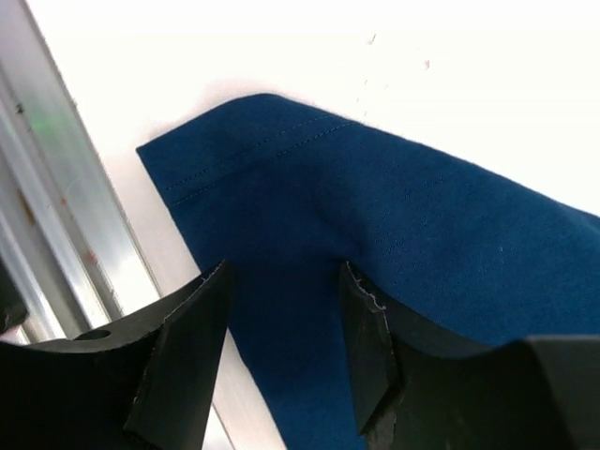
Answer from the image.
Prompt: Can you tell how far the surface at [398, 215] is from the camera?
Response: roughly 0.130m

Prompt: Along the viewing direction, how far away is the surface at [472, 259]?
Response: roughly 0.130m

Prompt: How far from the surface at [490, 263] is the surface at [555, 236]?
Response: roughly 0.023m

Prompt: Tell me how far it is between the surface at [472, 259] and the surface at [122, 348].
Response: roughly 0.115m

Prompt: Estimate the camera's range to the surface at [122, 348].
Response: roughly 0.063m

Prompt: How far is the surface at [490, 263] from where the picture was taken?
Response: roughly 0.130m

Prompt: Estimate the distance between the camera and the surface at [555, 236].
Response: roughly 0.126m

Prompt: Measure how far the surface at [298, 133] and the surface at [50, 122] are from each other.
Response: roughly 0.094m

